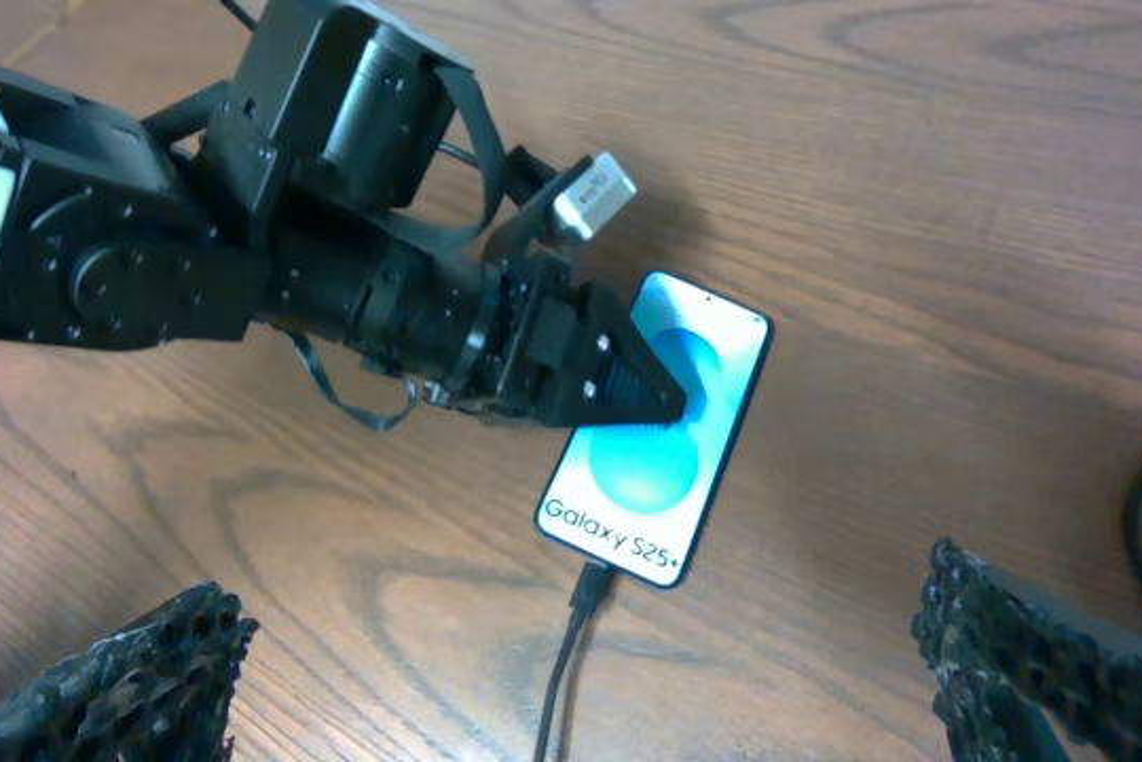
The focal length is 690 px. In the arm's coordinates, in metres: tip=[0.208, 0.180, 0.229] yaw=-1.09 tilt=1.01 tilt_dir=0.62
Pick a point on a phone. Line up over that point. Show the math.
Phone: at (627, 500)
Spot straight below the gripper: (676, 751)
Offset right in the image: about -0.016 m
Offset up in the image: about 0.111 m
Image right, in the arm's axes = (cos(yaw), sin(yaw)) = (cos(-1.09), sin(-1.09)) = (0.462, -0.887)
Image up, in the arm's axes = (-sin(yaw), cos(yaw)) = (0.887, 0.462)
Move = offset right * image right + offset up * image up = -0.016 * (0.462, -0.887) + 0.111 * (0.887, 0.462) = (0.091, 0.065) m
New position = tip + move = (0.208, 0.180) + (0.091, 0.065) = (0.299, 0.245) m
Length of the move = sqrt(0.091^2 + 0.065^2) = 0.112 m
Already lined up (within 0.02 m)? 0.112 >= 0.02, so no
